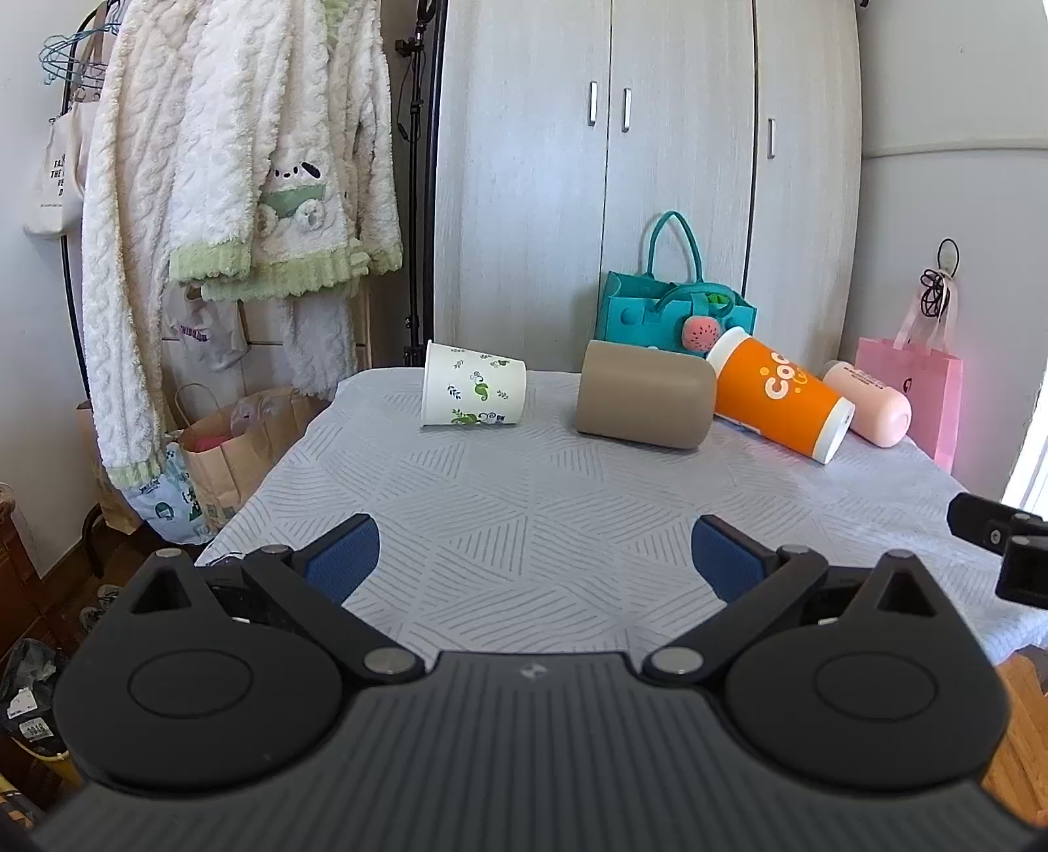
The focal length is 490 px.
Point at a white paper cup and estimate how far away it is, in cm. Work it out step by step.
Position in the image: (472, 391)
Edges: (423, 384), (525, 395)
Size in the image = √((525 − 423)² + (395 − 384)²) = 103 px
True size ≈ 8.1 cm
Depth = focal length × true size ÷ size in the image = 490 × 8.1 ÷ 103 = 38.5 cm
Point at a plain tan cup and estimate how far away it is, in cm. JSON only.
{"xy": [646, 404], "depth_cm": 36.3}
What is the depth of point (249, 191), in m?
0.49
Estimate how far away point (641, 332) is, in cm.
85.6
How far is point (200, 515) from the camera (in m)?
0.88
